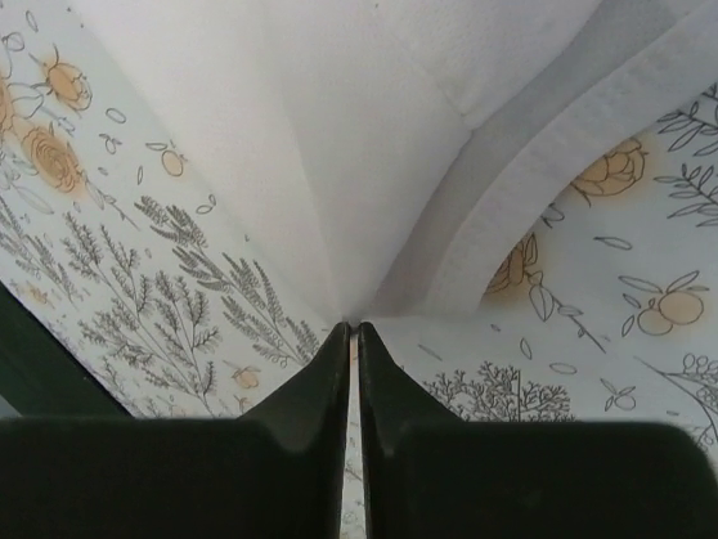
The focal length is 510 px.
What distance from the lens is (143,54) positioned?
0.147 m

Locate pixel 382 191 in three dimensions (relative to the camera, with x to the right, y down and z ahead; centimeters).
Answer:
(0.6, -2.1, 13.4)

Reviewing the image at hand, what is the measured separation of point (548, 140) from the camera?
0.117 metres

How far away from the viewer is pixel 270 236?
163 millimetres

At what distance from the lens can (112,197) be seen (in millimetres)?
197

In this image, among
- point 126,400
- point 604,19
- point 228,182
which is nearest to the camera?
point 604,19

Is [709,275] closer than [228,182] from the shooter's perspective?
Yes

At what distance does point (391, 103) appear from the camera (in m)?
0.120

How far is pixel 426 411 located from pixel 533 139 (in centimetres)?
7.0

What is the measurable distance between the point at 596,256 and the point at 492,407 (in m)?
0.068

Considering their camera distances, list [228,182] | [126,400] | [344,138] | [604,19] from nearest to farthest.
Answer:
[604,19], [344,138], [228,182], [126,400]

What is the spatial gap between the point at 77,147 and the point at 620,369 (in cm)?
20.2

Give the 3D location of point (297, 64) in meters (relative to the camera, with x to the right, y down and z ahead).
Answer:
(-0.015, -0.051, 0.125)

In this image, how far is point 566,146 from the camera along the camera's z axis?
0.381ft

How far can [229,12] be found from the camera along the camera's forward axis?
0.419 feet

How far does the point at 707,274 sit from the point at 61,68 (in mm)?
206

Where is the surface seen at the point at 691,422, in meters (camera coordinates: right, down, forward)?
(0.095, 0.044, 0.143)

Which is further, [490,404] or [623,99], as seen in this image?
[490,404]

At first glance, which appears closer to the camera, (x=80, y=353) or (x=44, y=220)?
(x=44, y=220)

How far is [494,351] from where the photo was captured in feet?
0.523

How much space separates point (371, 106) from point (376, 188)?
22 millimetres

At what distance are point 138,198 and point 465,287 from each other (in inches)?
5.01

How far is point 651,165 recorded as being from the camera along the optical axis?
0.113 meters
